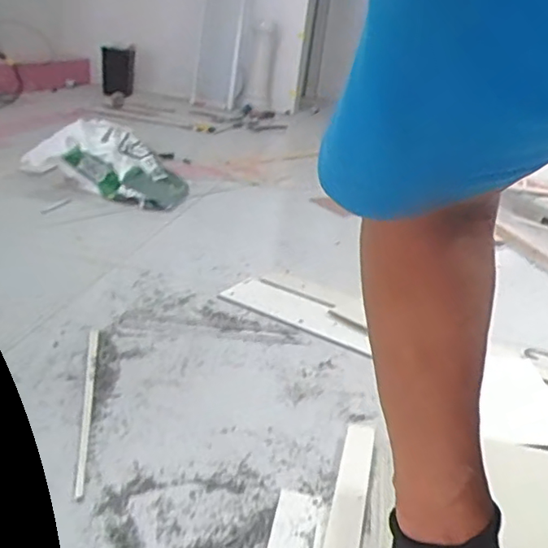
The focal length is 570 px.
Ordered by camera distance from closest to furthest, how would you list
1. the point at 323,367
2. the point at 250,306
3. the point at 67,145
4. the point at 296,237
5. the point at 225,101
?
the point at 323,367, the point at 250,306, the point at 67,145, the point at 296,237, the point at 225,101

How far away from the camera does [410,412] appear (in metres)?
0.327

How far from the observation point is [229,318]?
3.555 ft

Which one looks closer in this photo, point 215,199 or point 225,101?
point 215,199

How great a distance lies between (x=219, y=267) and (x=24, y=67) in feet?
3.735

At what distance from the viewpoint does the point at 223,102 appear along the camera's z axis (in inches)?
103.00

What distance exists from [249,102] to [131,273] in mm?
1786

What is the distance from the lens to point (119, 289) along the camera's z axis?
1.087 meters

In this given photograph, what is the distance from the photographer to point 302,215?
1.731 metres

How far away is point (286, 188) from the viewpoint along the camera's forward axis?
1889 mm

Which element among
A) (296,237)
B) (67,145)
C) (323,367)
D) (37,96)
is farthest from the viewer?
(37,96)

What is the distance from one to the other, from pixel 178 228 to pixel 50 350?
56.7 centimetres

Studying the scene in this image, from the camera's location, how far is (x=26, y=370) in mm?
829

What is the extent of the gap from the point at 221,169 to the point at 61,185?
579 millimetres

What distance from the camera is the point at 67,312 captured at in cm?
98.2

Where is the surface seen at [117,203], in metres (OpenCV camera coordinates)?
(-0.389, -0.175, 1.421)

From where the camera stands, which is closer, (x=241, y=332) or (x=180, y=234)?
(x=241, y=332)

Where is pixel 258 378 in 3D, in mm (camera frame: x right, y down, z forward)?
(-25, 171, 937)

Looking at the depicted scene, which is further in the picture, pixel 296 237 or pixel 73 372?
pixel 296 237

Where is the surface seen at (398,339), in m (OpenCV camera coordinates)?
(0.070, 0.037, 0.322)

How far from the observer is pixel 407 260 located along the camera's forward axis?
0.316 meters

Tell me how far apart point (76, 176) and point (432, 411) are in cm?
128.1

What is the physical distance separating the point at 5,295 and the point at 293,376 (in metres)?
0.497
